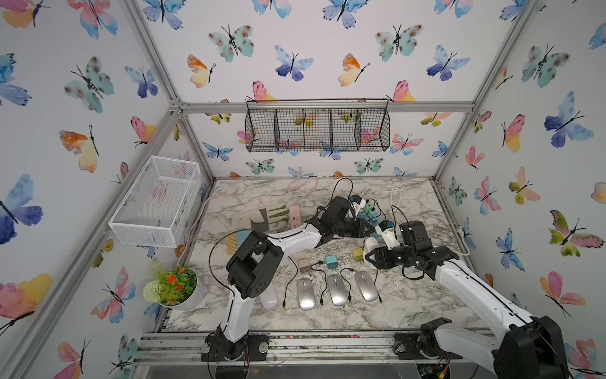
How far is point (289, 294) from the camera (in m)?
0.87
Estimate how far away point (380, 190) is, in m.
1.19
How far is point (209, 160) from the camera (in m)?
1.19
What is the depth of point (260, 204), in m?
1.13
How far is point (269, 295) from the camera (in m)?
0.85
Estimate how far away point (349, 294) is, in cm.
85.9
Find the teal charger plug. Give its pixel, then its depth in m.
(332, 261), 0.918 m
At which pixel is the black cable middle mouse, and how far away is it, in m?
(353, 269), 0.918 m
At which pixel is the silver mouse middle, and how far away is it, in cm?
(336, 285), 85.8 cm
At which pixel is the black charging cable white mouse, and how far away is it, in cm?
(296, 271), 91.7 cm
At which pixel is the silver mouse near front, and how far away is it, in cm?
(305, 286), 86.1 cm
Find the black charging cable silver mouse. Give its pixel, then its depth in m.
(320, 262), 0.942 m
